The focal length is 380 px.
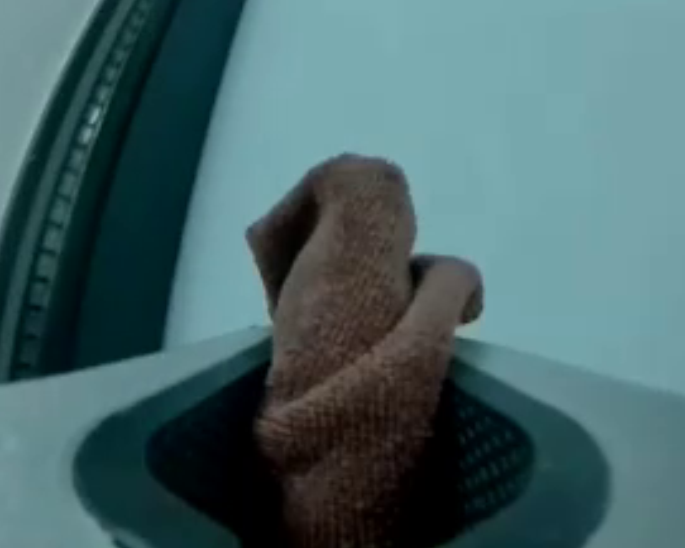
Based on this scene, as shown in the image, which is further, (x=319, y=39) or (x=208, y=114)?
(x=208, y=114)

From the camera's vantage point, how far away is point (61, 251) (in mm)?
180

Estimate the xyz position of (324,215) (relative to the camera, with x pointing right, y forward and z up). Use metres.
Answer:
(-0.004, 0.095, 0.014)

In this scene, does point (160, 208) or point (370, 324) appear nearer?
point (370, 324)

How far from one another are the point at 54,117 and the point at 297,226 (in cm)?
22.8

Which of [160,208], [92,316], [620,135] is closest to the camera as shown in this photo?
[620,135]

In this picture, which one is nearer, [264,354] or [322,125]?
[264,354]

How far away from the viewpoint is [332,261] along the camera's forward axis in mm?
89

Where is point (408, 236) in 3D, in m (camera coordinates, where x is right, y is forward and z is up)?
(0.016, 0.094, 0.009)

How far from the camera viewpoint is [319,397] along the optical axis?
0.083m

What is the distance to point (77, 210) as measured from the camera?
0.185 m

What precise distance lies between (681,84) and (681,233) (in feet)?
0.188

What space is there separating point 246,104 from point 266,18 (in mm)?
83

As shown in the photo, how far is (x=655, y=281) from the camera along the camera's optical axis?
10.8cm

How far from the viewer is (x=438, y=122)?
15.8 cm

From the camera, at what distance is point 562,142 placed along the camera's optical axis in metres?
0.128

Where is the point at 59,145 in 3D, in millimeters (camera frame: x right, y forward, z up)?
(-162, 180, 61)

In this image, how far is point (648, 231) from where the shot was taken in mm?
110

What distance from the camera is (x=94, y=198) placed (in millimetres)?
195

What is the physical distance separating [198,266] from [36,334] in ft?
0.314

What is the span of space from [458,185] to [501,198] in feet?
0.062

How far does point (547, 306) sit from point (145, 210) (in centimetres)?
21.8

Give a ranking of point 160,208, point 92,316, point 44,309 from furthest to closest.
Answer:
point 160,208 > point 92,316 > point 44,309
